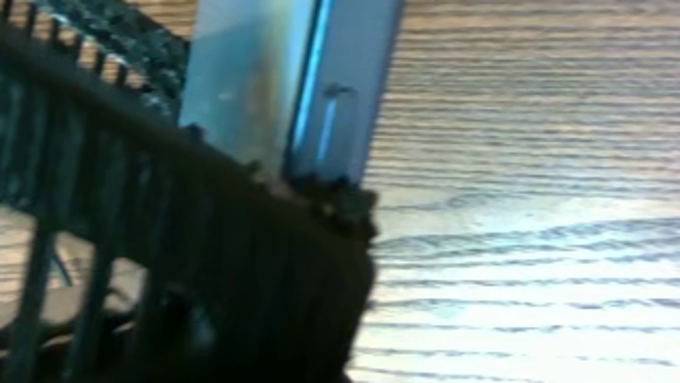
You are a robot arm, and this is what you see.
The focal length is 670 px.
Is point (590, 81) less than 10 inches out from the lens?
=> yes
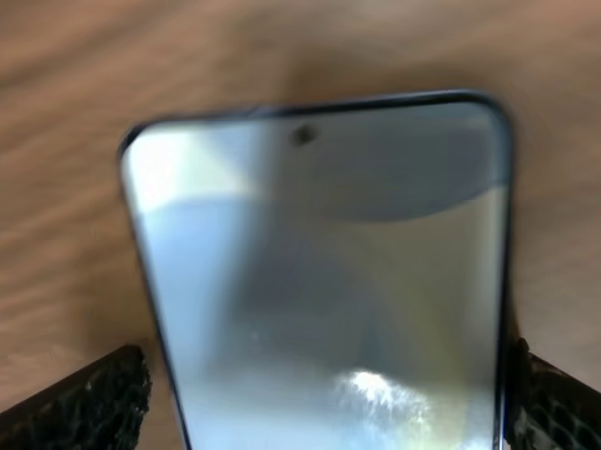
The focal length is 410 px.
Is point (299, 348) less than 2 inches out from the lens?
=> no
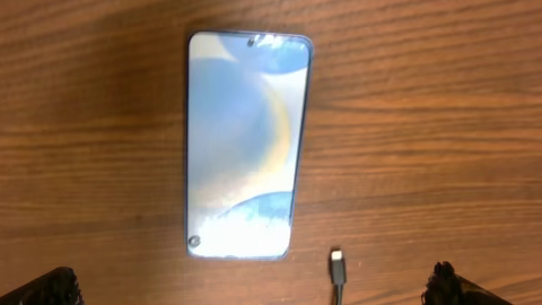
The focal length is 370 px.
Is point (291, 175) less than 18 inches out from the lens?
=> yes
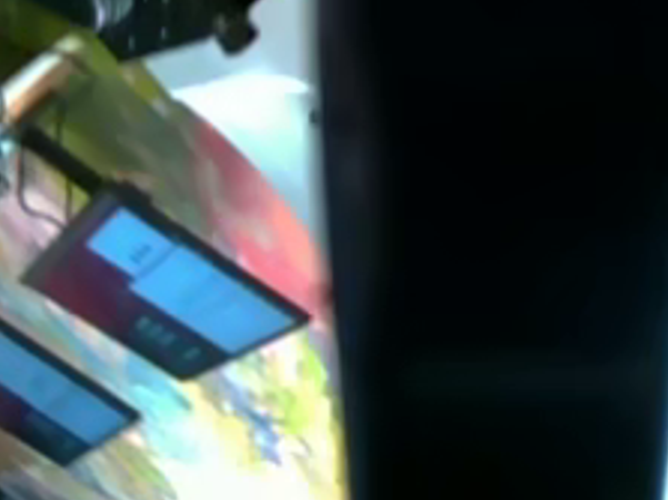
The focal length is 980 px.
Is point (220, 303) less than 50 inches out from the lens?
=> no
